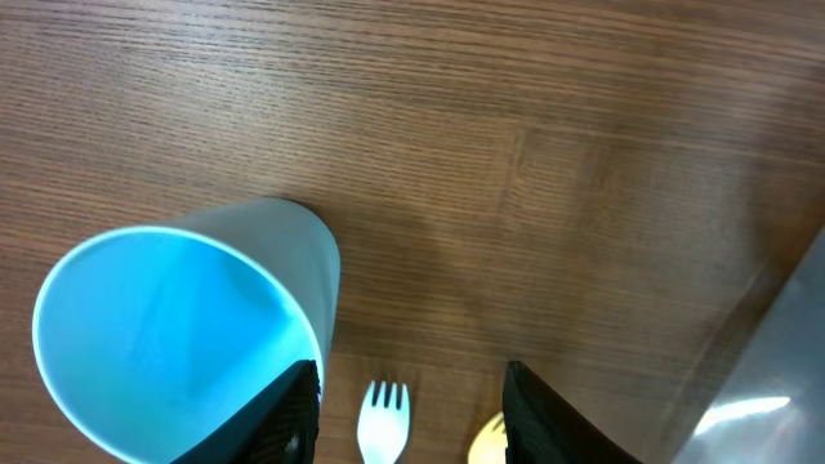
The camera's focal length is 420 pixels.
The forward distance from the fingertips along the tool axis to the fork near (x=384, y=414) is 7.7 centimeters.
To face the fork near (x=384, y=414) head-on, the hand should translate 1.4 centimeters to the left and 10.1 centimeters down.
